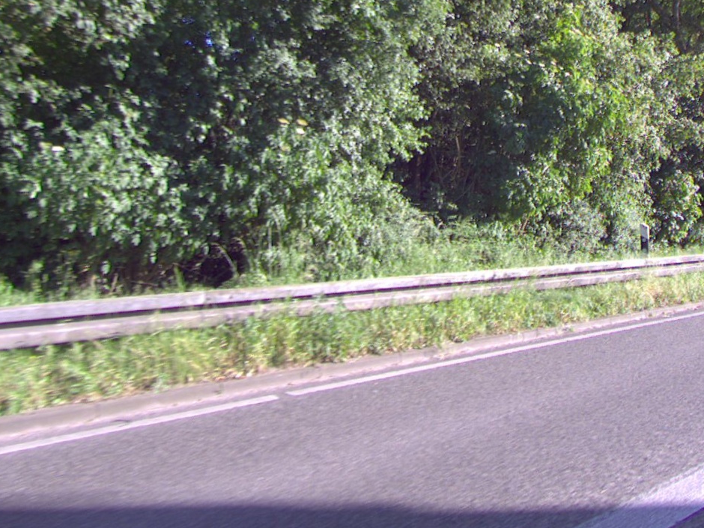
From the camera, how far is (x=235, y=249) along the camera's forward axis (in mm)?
11261

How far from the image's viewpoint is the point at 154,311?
6137mm

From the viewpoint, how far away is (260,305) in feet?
21.0

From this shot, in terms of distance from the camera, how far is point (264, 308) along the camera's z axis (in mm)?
6811

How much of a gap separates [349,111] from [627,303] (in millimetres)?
4704

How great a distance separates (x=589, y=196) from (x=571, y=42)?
4.57 meters

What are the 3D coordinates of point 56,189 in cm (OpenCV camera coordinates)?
(-326, -79, 819)

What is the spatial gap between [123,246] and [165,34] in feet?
8.72

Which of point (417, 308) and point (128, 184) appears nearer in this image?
point (417, 308)

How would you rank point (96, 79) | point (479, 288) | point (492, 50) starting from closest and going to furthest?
1. point (479, 288)
2. point (96, 79)
3. point (492, 50)

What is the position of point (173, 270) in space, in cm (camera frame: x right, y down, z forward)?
(-250, 8, 1046)

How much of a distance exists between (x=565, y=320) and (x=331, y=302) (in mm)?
3416

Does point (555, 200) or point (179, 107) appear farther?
point (555, 200)

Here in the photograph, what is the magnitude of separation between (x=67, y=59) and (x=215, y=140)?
2.21 m

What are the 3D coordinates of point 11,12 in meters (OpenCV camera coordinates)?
(-3.67, -2.60, 7.83)

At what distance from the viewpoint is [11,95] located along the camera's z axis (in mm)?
8866

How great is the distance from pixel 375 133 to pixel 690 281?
5451mm

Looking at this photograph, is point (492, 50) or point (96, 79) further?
point (492, 50)

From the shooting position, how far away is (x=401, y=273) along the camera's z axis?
8.67 meters

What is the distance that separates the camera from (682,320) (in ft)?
32.7

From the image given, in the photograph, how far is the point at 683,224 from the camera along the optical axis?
20575mm

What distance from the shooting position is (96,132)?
8.66 m

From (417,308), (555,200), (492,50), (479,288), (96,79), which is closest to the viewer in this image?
(417,308)
